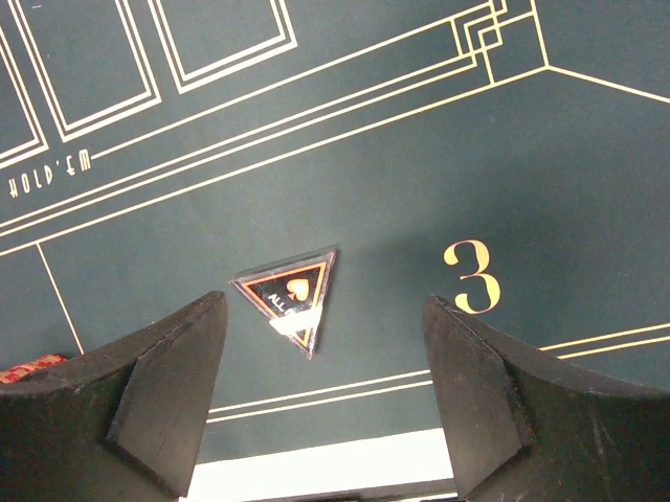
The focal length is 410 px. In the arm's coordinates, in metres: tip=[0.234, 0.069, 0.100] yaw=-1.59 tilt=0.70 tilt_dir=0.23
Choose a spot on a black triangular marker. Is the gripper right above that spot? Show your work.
Black triangular marker: pixel (289, 296)
Going straight down, the gripper lands at: (361, 249)
Error right in the image ≈ -0.042 m
Error up in the image ≈ -0.030 m
Image right, in the arm's axes = (cos(yaw), sin(yaw)) = (cos(-1.59), sin(-1.59)) = (-0.019, -1.000)
Image up, in the arm's axes = (-sin(yaw), cos(yaw)) = (1.000, -0.019)
Move = error right * image right + error up * image up = -0.042 * (-0.019, -1.000) + (-0.030) * (1.000, -0.019) = (-0.029, 0.043) m
New position = tip + move = (0.234, 0.069) + (-0.029, 0.043) = (0.205, 0.112) m
Distance to move = sqrt((-0.029)^2 + 0.043^2) = 0.052 m
Lined up (within 0.02 m)? 0.052 >= 0.02, so no
